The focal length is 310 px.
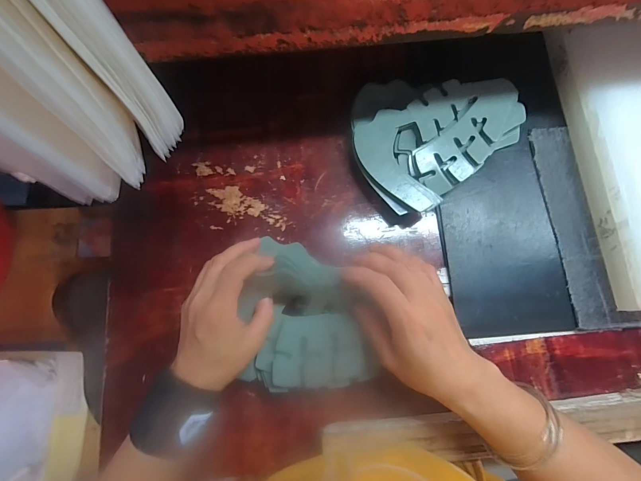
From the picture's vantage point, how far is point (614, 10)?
0.28 m

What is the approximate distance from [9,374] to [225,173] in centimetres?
52.8

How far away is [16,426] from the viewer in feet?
1.62

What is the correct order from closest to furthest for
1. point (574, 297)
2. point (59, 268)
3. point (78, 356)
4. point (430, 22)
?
point (430, 22) → point (574, 297) → point (78, 356) → point (59, 268)

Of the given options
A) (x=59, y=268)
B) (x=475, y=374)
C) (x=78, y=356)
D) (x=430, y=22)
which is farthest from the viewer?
(x=59, y=268)

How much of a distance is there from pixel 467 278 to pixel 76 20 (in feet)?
1.21

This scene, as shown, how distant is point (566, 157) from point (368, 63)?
20.71 inches

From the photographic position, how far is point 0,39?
129mm

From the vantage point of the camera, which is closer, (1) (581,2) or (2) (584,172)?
(1) (581,2)

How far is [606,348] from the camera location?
1.089ft

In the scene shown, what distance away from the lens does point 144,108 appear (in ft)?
0.68

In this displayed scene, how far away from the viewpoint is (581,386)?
0.32 m

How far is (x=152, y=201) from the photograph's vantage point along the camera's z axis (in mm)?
365

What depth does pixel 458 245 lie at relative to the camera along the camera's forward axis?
1.138ft

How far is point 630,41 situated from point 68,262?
0.92m

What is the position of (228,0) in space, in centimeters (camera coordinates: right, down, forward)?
(-7.7, -20.1, 25.7)

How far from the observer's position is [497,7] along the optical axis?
0.899 feet

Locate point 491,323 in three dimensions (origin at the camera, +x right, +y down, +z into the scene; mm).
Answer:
(181, 88, 327)

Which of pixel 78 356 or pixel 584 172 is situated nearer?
pixel 584 172

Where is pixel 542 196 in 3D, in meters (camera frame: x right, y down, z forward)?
(0.260, -0.051, 0.360)

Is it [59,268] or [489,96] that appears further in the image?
[59,268]

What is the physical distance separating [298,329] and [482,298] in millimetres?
203

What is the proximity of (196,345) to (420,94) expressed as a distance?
347 mm
